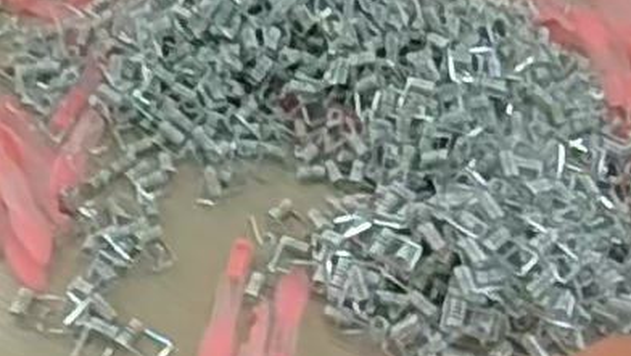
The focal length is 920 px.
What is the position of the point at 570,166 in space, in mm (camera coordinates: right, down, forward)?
(126, -6, 454)

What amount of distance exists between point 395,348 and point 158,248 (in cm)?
12.3

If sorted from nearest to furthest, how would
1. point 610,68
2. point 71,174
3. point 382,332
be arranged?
point 382,332 → point 71,174 → point 610,68

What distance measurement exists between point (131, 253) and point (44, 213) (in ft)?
0.165

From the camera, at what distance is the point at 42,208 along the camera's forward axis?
1.460ft

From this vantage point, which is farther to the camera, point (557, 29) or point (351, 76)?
point (557, 29)

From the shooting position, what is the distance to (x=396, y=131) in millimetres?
462

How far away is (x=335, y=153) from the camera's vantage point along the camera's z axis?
0.475m

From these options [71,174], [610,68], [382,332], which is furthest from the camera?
[610,68]

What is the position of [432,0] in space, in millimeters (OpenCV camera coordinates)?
(63, -96, 500)

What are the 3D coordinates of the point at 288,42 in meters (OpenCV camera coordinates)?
(-0.014, -0.073, 0.496)

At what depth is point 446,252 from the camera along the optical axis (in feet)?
1.331

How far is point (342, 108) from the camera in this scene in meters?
0.481

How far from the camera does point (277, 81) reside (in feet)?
1.615

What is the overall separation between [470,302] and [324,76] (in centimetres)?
15.6

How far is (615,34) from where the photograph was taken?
1.746 feet

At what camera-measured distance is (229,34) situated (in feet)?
1.633

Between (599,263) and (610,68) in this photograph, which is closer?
(599,263)

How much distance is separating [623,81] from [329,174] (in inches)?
6.79

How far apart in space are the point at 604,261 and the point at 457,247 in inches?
2.64

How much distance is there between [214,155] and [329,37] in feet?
0.291

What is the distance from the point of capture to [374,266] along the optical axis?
0.411m
